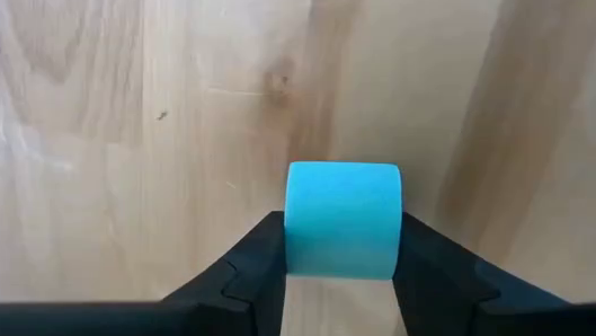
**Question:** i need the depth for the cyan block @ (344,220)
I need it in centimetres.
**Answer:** It's 8.7 cm away.

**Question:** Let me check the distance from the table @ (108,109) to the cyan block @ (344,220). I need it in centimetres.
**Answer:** About 7.8 cm.

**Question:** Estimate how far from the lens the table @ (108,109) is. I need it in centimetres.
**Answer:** The table @ (108,109) sits about 11.0 cm away.

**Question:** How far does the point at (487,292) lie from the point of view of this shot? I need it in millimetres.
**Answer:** Its depth is about 61 mm.

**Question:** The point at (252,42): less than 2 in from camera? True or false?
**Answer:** False.

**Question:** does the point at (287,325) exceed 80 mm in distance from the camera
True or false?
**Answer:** True.

